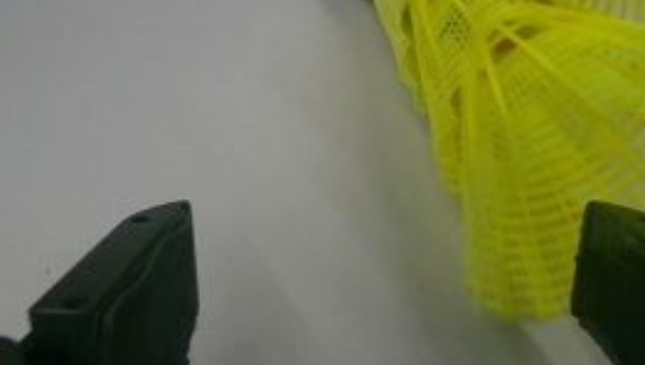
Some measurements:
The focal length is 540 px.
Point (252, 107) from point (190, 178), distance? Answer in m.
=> 0.027 metres
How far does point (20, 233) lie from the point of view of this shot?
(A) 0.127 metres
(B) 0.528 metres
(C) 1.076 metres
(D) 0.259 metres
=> A
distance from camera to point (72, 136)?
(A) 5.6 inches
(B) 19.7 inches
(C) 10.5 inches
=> A
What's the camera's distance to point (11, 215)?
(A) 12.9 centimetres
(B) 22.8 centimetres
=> A
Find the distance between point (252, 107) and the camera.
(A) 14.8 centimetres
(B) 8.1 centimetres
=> A
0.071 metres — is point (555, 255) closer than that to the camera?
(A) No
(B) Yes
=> A
